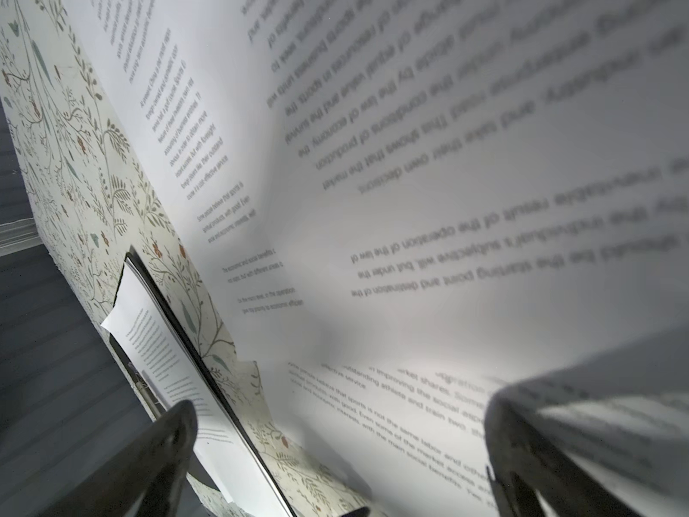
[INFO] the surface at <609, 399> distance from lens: 7.3 centimeters.
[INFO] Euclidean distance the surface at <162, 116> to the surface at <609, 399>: 20.3 centimeters.
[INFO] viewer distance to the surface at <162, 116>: 14.7 centimeters.
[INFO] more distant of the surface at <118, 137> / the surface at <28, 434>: The surface at <28, 434>.
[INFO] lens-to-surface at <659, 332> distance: 6.2 centimeters.
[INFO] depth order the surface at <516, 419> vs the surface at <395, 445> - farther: The surface at <395, 445>.
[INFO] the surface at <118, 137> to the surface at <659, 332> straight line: 26.9 centimeters.
